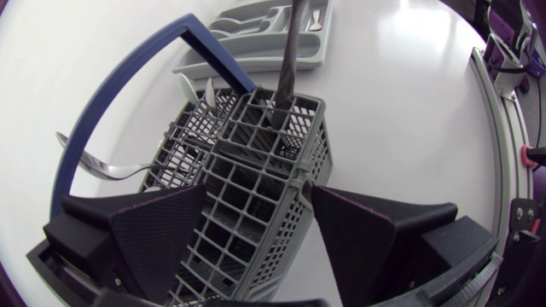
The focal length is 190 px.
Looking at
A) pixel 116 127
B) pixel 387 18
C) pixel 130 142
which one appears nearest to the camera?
pixel 387 18

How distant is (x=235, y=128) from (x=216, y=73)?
29.0 centimetres

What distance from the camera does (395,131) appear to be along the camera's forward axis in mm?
211

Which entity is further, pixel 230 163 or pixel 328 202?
pixel 230 163

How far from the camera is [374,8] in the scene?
34.7cm

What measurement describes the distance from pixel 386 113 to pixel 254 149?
200mm

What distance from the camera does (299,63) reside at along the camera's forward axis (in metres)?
0.289

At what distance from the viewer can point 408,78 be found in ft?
0.769

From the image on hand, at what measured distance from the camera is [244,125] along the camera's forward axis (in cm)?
15.5

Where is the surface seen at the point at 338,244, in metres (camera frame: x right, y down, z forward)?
(0.029, 0.042, 0.065)

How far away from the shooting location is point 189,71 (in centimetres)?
40.3

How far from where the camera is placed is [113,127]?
49.3 centimetres

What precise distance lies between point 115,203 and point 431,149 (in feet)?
0.954

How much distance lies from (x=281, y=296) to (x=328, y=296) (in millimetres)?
54

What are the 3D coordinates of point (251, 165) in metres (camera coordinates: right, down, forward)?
(-0.010, 0.019, 0.143)

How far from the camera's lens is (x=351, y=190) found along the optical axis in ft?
0.668

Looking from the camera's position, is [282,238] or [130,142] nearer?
[282,238]

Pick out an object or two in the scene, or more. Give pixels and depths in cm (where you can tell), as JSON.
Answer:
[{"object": "blue handle", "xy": [105, 95], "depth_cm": 7.0}, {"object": "slim grey cutlery handle", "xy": [288, 59]}, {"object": "metal utensil", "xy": [97, 164]}]
